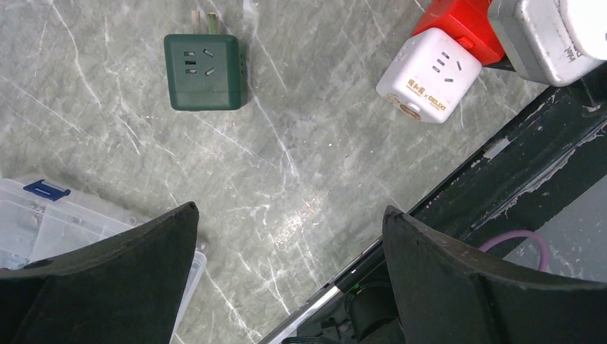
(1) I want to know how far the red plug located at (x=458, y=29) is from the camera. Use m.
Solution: 0.233 meters
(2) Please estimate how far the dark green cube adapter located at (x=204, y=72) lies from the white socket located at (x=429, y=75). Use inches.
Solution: 7.0 inches
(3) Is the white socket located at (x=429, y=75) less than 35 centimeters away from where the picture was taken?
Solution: yes
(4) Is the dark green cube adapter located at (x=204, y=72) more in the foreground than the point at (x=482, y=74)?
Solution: yes
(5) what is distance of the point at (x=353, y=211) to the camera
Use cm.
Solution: 34.1 centimeters
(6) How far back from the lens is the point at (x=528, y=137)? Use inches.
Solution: 12.8 inches
